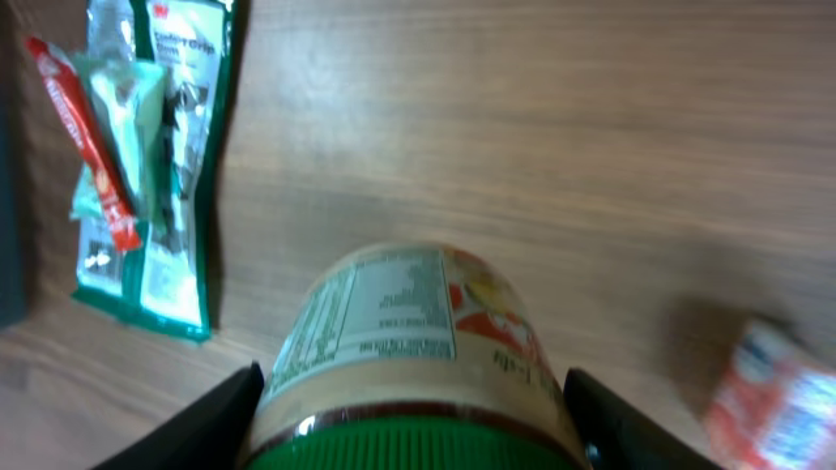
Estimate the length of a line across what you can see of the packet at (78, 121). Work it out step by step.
True size ≈ 14.7 cm
Endpoints: (44, 42), (134, 248)
Apparent size = sqrt((134 - 44)^2 + (248 - 42)^2) = 225 px
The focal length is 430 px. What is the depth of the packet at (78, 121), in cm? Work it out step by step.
Depth = focal length * true size / apparent size = 430 * 14.7 / 225 = 28.1 cm
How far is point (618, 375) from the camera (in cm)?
24.9
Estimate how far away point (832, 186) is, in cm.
20.0
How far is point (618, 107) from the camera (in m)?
0.222
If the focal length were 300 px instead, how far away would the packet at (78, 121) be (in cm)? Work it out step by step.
Depth = focal length * true size / apparent size = 300 * 14.7 / 225 = 19.6 cm
